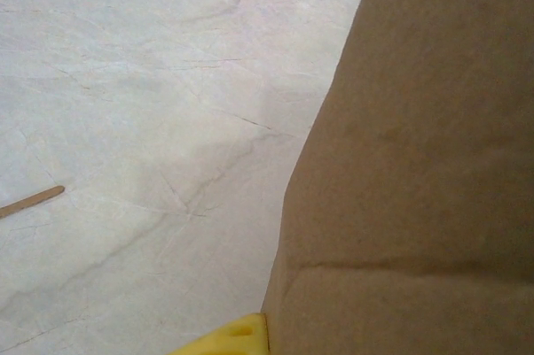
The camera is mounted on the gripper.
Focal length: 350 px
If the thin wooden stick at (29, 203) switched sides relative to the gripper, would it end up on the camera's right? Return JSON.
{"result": "yes"}
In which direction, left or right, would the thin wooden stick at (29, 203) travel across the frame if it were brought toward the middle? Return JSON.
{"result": "right"}
